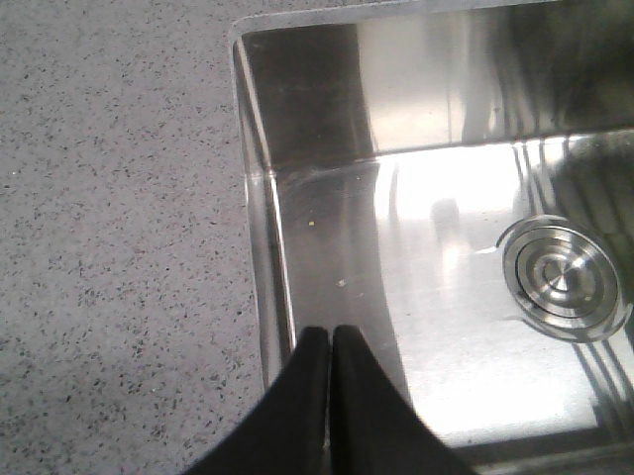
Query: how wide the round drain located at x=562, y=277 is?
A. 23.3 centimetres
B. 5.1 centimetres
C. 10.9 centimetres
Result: C
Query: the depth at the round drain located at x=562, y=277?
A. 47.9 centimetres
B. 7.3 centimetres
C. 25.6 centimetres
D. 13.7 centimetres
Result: A
